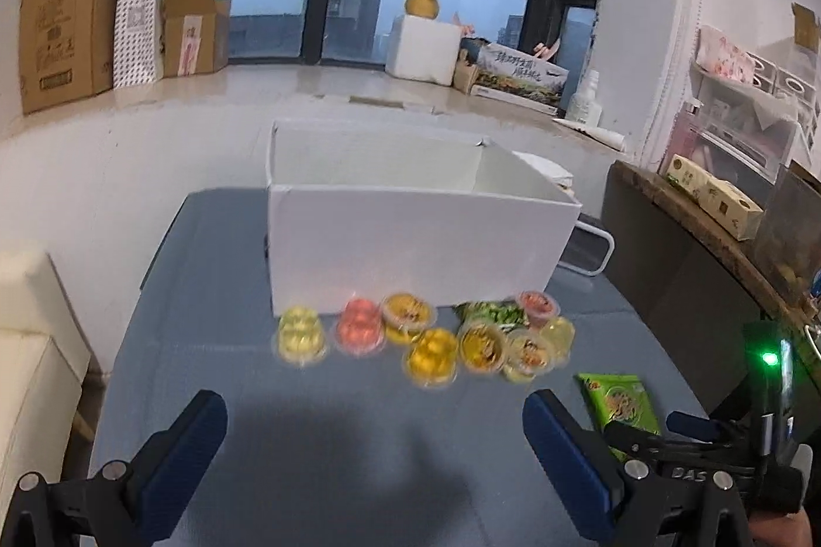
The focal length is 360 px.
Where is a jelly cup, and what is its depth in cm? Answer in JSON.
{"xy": [428, 362], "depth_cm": 26.7}
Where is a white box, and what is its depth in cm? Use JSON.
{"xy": [372, 211], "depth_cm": 25.3}
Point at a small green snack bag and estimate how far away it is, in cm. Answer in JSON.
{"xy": [616, 396], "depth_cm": 25.5}
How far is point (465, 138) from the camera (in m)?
0.44
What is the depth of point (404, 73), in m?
0.81
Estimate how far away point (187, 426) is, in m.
0.08
